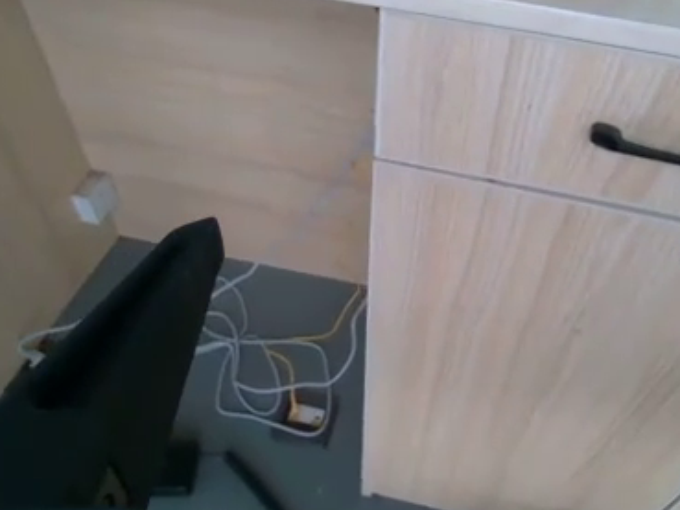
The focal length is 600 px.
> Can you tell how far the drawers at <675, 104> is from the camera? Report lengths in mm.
384
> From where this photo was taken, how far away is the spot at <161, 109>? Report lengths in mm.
1209
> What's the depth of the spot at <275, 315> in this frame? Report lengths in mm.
1384
